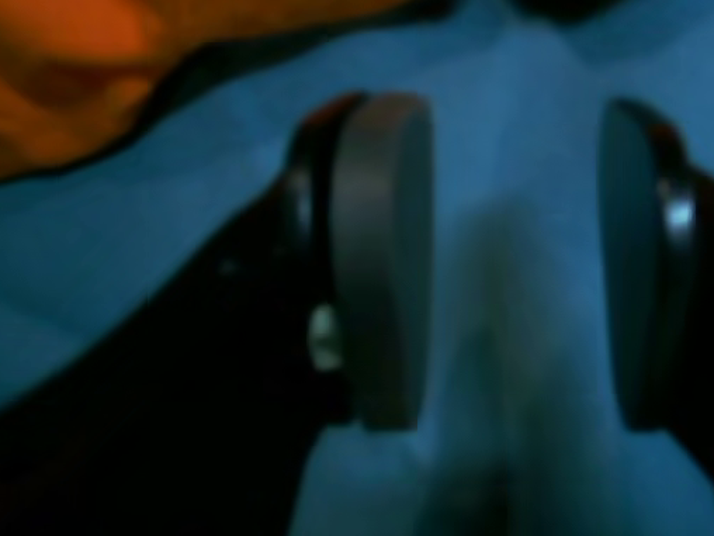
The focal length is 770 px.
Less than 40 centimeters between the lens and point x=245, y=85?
yes
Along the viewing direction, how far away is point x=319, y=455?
around 18.1 centimeters
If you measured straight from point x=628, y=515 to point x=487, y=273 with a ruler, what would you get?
around 5.3 centimeters
